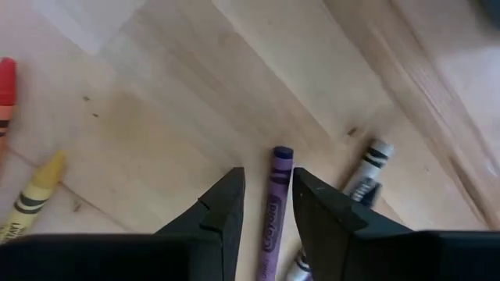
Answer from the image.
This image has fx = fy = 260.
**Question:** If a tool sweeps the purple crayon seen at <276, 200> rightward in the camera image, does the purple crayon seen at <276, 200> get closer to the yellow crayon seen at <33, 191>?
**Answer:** No

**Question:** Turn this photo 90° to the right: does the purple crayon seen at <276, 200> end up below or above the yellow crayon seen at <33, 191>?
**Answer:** Below

